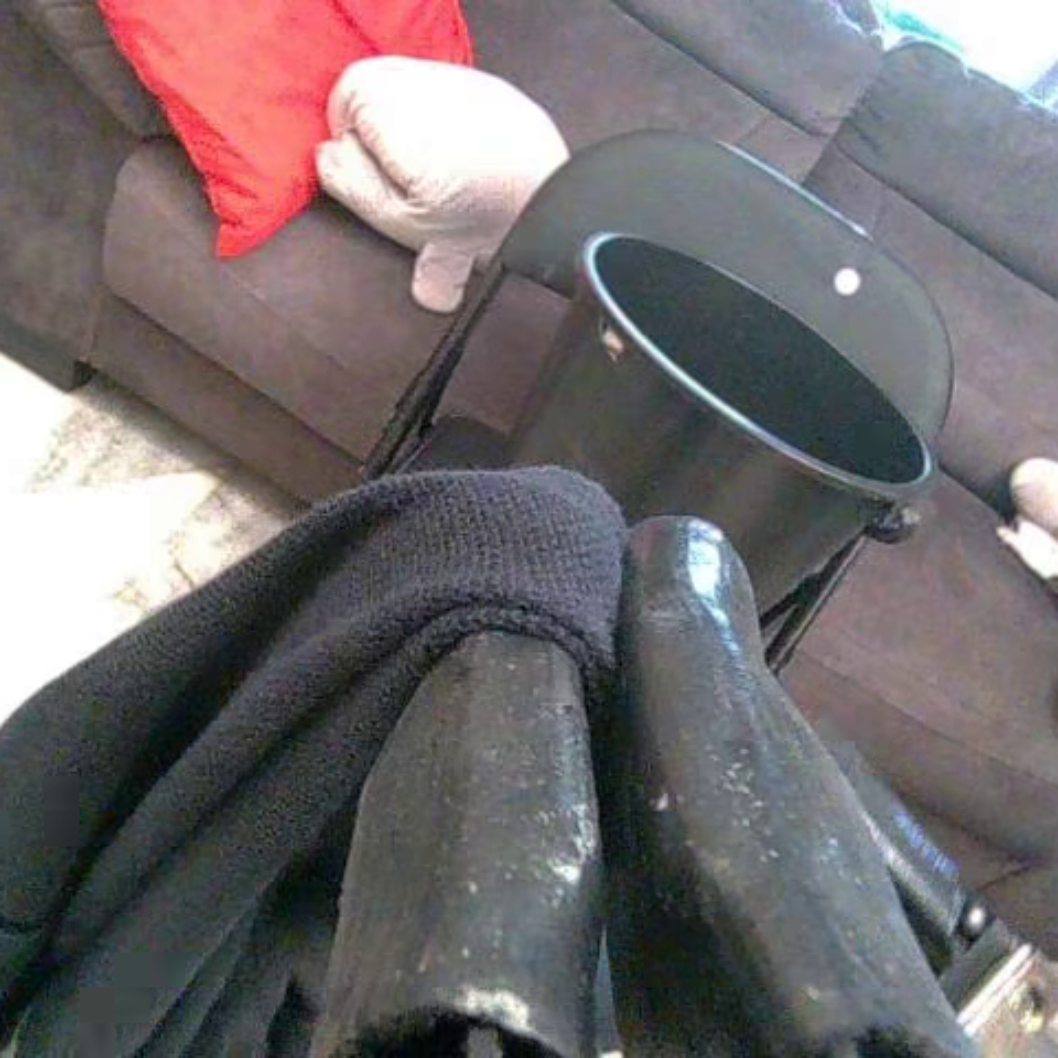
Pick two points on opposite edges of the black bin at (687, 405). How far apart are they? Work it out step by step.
True size ~ 25.5 cm
Opposite edges: (560, 330), (881, 520)
Apparent size = sqrt((881 - 560)**2 + (520 - 330)**2) = 373 px
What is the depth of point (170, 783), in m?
0.099
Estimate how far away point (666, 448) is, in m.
0.571
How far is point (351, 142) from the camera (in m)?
0.922
